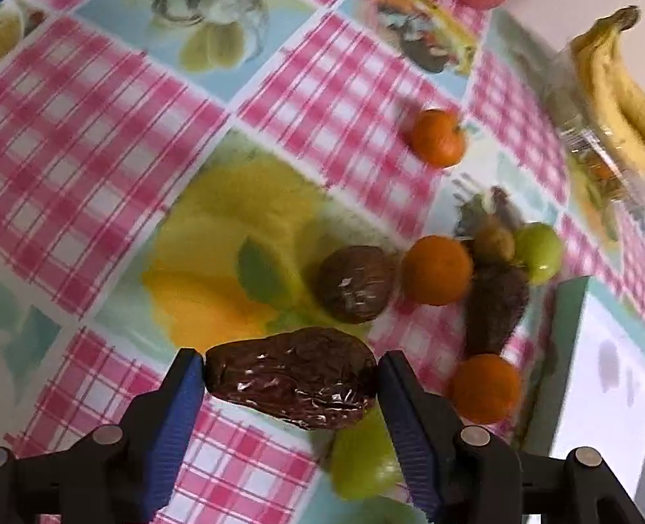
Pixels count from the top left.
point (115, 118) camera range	16.4 centimetres
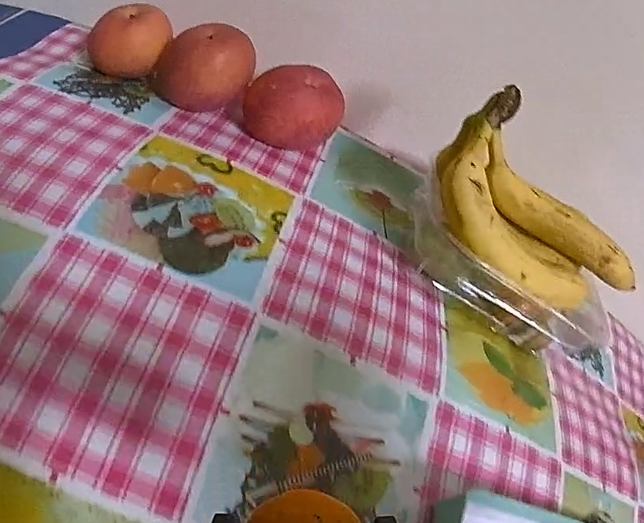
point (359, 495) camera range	22.7 centimetres
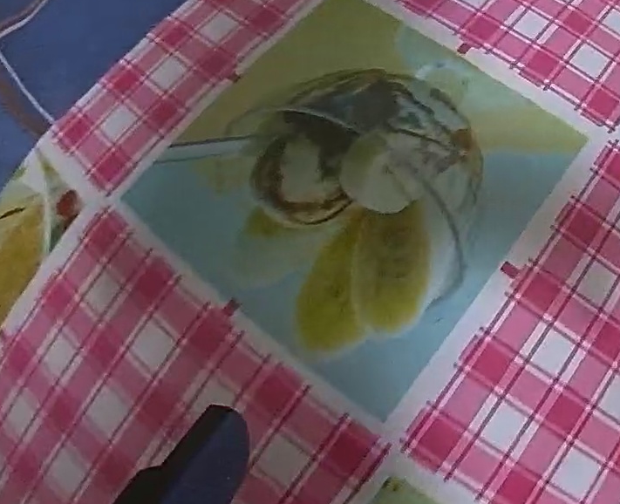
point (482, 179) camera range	15.9 centimetres
